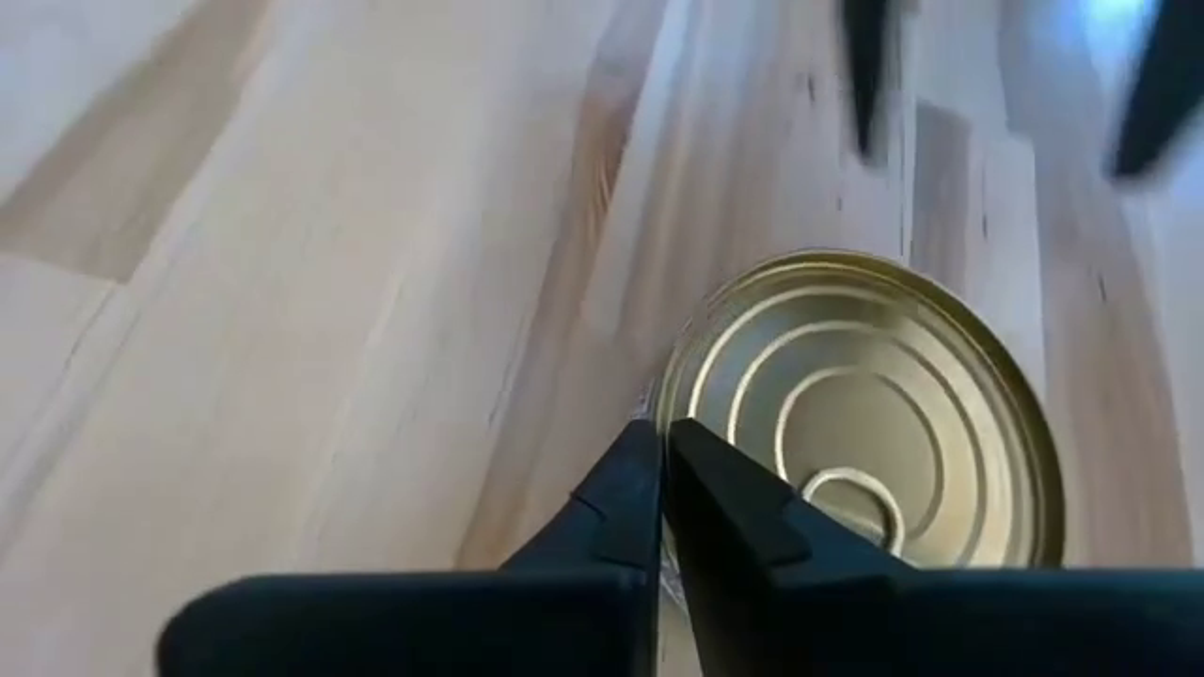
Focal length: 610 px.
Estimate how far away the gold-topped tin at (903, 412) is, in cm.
13.2
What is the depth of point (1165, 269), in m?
0.185
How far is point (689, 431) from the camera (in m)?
0.098
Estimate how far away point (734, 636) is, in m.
0.068
